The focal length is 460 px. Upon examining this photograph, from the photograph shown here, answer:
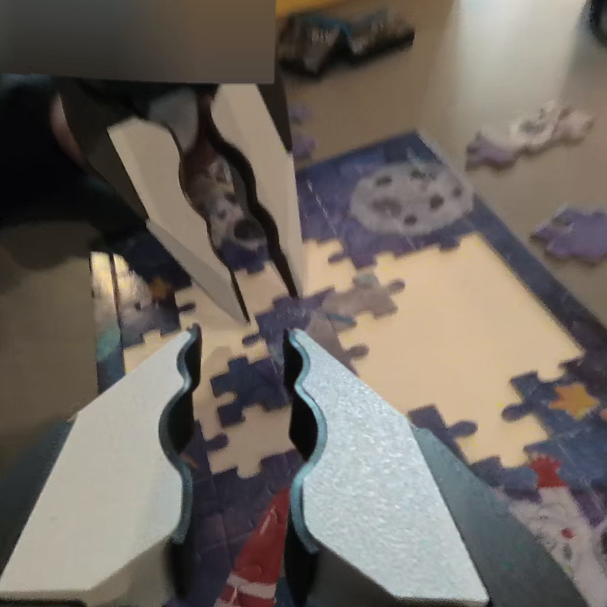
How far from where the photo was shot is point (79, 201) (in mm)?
314

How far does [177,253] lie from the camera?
0.207 metres

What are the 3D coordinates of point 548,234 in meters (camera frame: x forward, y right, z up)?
(0.244, 0.113, 0.030)

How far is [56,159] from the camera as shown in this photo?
293 millimetres

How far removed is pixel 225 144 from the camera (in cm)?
21.4

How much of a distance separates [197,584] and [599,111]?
32.5 centimetres

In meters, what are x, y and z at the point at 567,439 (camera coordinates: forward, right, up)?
(0.175, 0.093, -0.051)

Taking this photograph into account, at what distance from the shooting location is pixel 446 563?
0.066 meters

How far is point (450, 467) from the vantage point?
0.084m

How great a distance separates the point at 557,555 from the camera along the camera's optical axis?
0.487 feet

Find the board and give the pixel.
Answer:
(468, 329)

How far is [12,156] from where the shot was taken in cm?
28.6
